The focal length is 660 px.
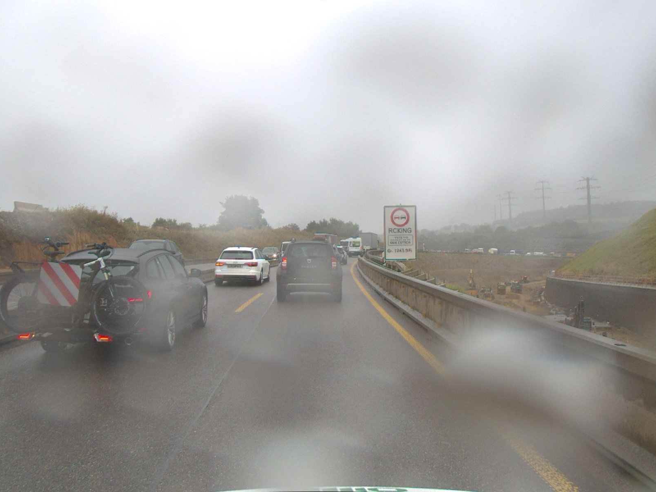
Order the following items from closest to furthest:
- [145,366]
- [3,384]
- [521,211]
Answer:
1. [3,384]
2. [145,366]
3. [521,211]

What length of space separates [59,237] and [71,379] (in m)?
45.3

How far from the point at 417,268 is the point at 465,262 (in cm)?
177

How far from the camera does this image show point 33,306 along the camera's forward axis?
300 inches

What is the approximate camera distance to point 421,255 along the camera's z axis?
25.3 metres

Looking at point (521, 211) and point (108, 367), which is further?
point (521, 211)

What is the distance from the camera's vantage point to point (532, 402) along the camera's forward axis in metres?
6.41

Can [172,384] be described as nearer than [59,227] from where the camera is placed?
Yes

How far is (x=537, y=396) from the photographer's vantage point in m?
6.47

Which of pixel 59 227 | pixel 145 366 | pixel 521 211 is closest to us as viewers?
pixel 145 366

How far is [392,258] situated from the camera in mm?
25312

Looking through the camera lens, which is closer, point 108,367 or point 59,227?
point 108,367

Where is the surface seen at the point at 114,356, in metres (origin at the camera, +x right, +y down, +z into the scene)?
(-2.52, 1.25, 7.77)

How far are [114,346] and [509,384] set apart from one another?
178 inches

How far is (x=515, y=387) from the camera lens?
21.9 feet

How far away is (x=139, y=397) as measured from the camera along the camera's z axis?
7835 millimetres

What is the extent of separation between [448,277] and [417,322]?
198cm

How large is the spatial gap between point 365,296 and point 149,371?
17.8 meters

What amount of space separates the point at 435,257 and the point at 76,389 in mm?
18993

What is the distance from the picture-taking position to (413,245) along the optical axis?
25352 mm

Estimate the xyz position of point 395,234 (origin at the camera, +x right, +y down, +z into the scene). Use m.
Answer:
(2.60, -0.43, 25.38)

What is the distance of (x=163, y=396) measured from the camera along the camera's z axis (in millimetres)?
7812

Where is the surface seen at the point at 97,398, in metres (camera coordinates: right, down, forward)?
(-2.68, 1.69, 7.68)
